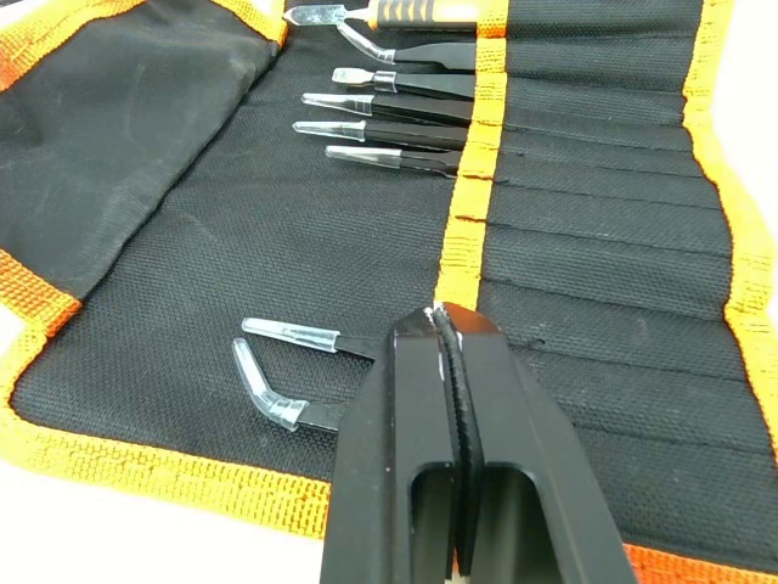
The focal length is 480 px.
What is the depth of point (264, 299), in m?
0.117
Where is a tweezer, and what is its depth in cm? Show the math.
Pixel: (446, 85)
Edge pixels: (332, 79), (474, 87)
Size in pixels = sqrt((474 - 332)^2 + (87 - 79)^2) = 142 px
Real size: about 5.0 cm
Distance from the camera = focal length * real size / size in pixels = 480 * 5.0 / 142 = 16.9 cm
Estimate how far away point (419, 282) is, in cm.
11.9
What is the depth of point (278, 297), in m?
0.117
